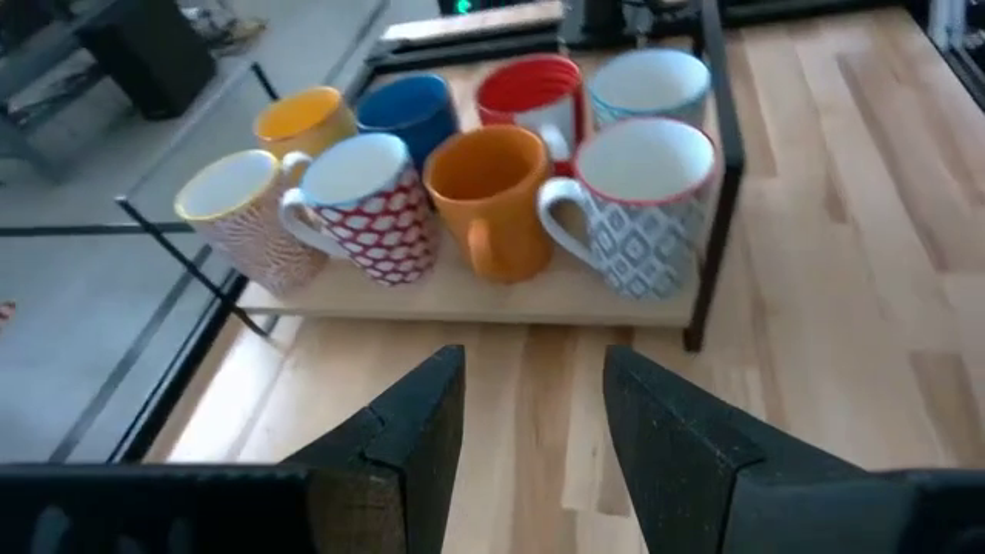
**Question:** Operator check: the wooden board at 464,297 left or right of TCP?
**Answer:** left

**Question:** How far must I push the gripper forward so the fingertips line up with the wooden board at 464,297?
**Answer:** 0.284 metres

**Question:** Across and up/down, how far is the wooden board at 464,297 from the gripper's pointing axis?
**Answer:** 0.038 metres to the left and 0.097 metres down

